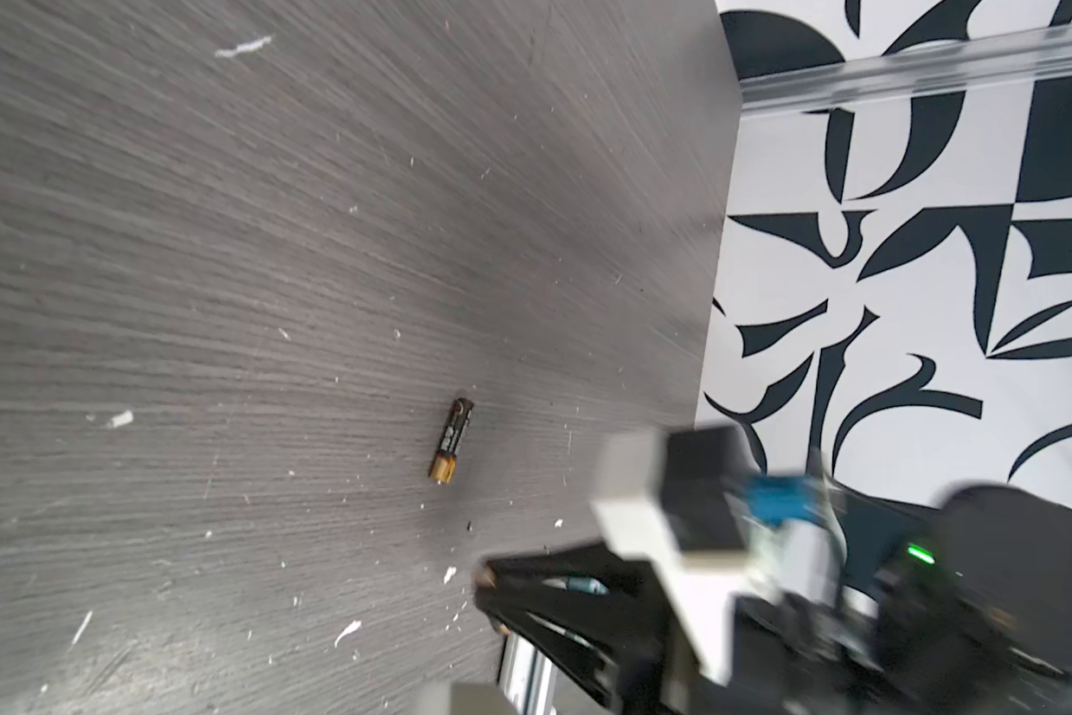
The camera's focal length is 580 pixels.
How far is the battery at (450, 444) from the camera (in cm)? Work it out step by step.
Real size ≈ 4.5 cm
Opposite edges: (437, 483), (467, 398)
Apparent size = √((467 − 437)² + (483 − 398)²) = 90 px
Depth = focal length × real size ÷ apparent size = 580 × 4.5 ÷ 90 = 29.0 cm
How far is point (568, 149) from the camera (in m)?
0.376
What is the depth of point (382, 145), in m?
0.242
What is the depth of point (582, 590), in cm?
26.1
